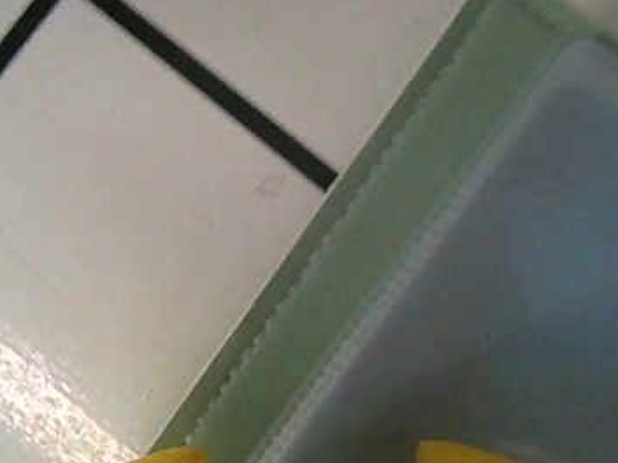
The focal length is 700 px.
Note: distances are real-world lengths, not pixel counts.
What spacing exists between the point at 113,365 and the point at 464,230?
5.8 cm

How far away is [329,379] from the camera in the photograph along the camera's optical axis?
100mm

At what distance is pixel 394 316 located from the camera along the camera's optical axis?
100 millimetres

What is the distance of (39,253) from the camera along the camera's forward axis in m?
0.110

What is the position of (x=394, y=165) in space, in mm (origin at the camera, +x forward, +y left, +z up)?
(101, -12, 10)

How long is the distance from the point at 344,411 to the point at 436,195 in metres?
0.034

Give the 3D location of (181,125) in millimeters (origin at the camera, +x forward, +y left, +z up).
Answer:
(109, 20, 17)

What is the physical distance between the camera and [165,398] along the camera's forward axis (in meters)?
0.108

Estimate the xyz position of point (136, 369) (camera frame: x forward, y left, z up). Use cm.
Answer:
(10.9, 2.7, -2.2)

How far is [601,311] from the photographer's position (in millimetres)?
98

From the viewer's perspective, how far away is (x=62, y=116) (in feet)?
0.361

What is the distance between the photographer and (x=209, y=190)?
0.109 metres

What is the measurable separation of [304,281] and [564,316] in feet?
0.121

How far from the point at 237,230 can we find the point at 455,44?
0.144 ft

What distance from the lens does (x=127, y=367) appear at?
0.357 feet

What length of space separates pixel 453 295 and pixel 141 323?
0.158 feet

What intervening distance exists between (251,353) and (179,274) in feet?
0.057

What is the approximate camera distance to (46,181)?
110 millimetres
